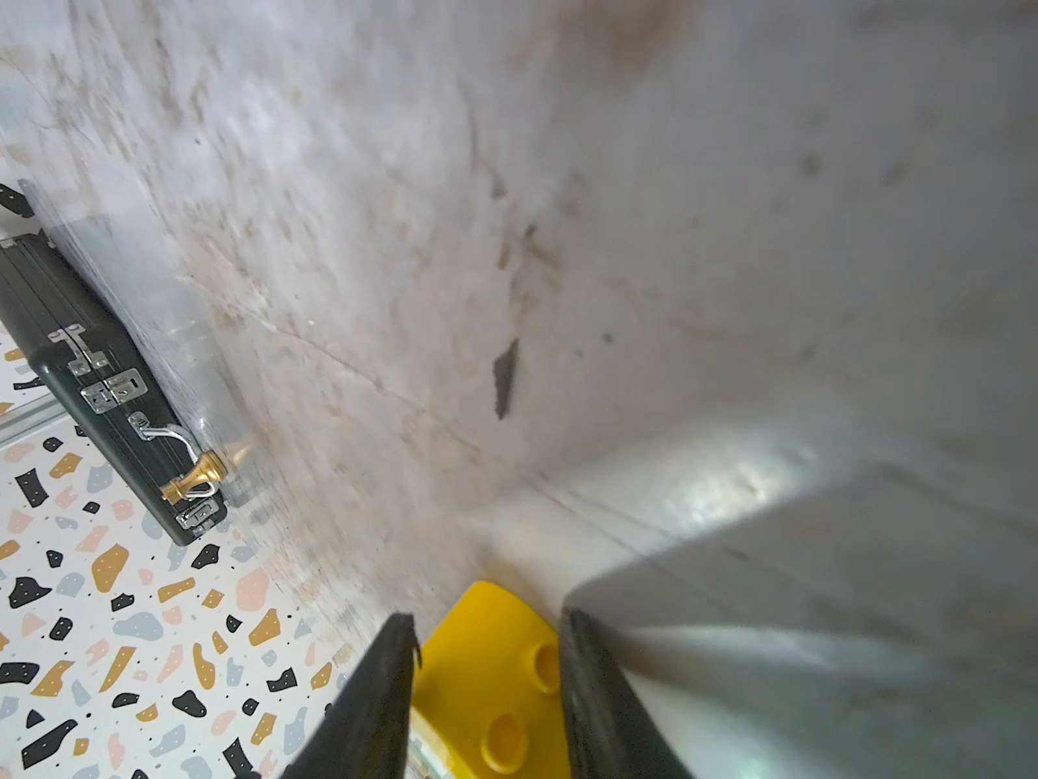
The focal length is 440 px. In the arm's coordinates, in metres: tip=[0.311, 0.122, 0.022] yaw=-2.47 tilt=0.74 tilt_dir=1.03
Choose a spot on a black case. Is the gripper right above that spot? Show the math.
Black case: at (72, 339)
Going straight down, the gripper lands at: (528, 588)
Offset right in the picture ≈ -0.419 m
Offset up in the picture ≈ -0.100 m (as if seen from straight overhead; perspective puts the point's pixel above the landing spot)
Picture right, in the arm's axes = (cos(yaw), sin(yaw)) = (cos(-2.47), sin(-2.47)) = (-0.783, -0.622)
Picture up, in the arm's axes = (-sin(yaw), cos(yaw)) = (0.622, -0.783)
Move = offset right * picture right + offset up * picture up = -0.419 * (-0.783, -0.622) + (-0.100) * (0.622, -0.783) = (0.266, 0.339) m
New position = tip + move = (0.311, 0.122) + (0.266, 0.339) = (0.577, 0.461) m
Distance to move = sqrt(0.266^2 + 0.339^2) = 0.431 m
Lined up (within 0.02 m)? 0.431 >= 0.02, so no
